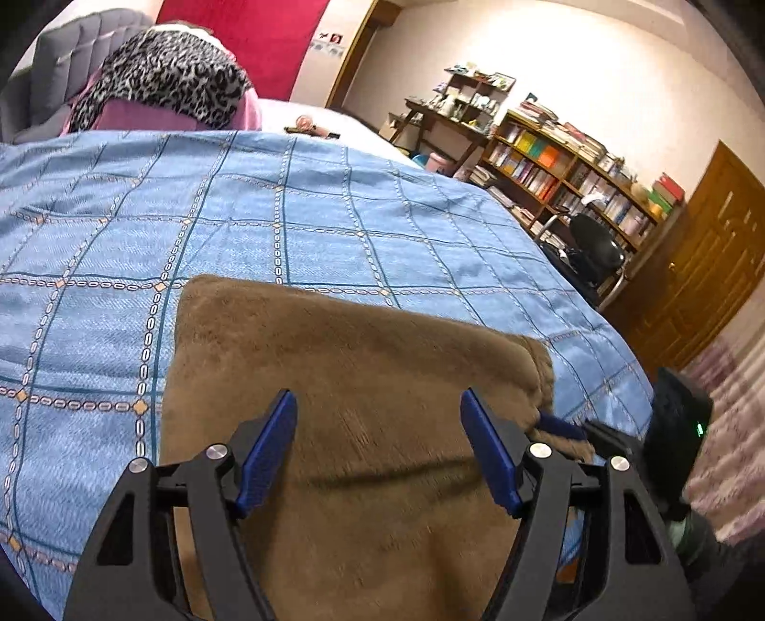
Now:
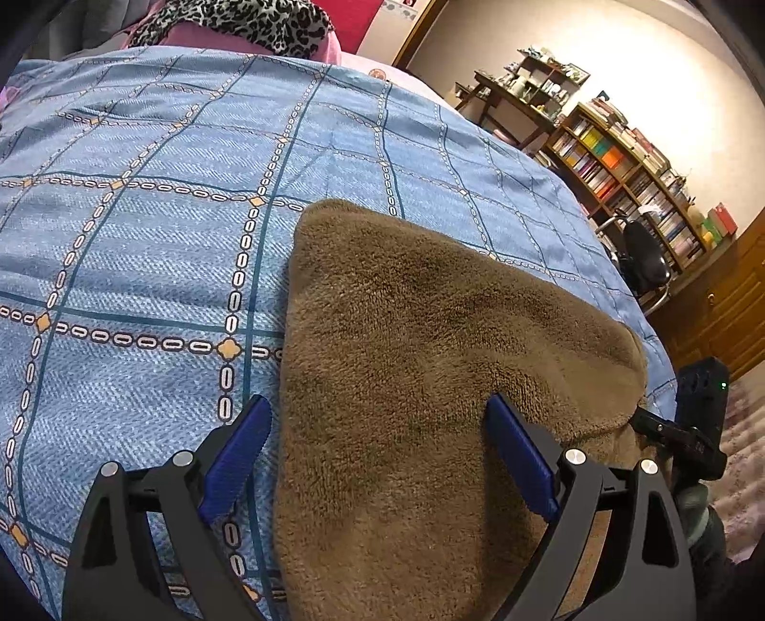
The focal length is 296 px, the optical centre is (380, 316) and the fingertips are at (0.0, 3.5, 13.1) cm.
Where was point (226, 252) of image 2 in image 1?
[137, 334]
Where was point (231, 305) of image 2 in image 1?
[141, 374]
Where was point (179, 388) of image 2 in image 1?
[111, 436]
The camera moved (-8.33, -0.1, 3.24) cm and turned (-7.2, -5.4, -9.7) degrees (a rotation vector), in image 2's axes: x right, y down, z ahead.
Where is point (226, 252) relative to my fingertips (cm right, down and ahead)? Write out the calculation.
In image 1: (137, 334)
Lens distortion: too large to triangulate
Estimated depth: about 16.7 cm
Right of the camera: about -9.8 cm
Down from the camera: about -4.1 cm
From the fingertips = (right, down, depth) - fingertips = (-9.8, -4.1, 16.7) - (0.0, 3.5, 13.1) = (-9.8, -7.6, 3.6) cm
If I closed now, would that point be between the fingertips? no
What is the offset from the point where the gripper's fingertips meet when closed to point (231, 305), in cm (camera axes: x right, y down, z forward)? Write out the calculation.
In image 1: (141, 374)
Lens distortion: too large to triangulate
Estimated depth: about 15.1 cm
Right of the camera: about -8.4 cm
Down from the camera: about -0.7 cm
From the fingertips = (right, down, depth) - fingertips = (-8.4, -0.7, 15.1) - (0.0, 3.5, 13.1) = (-8.4, -4.2, 2.0) cm
If I closed now, would that point be between the fingertips? no
